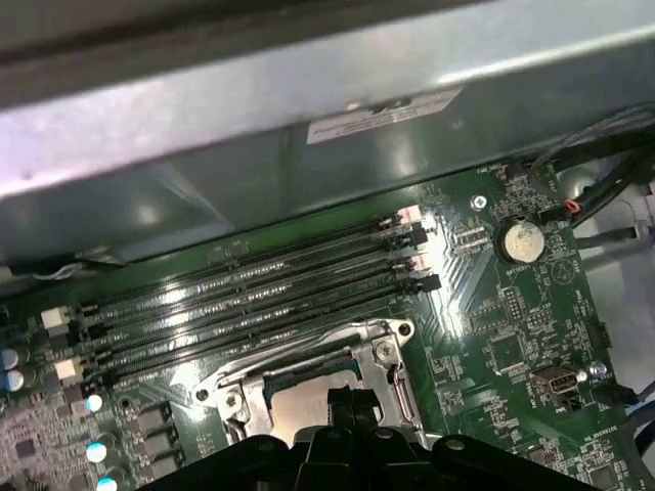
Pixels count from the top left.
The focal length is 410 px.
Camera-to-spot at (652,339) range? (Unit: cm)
21.7 cm
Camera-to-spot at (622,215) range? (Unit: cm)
22.2 cm
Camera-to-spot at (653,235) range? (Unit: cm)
21.9 cm
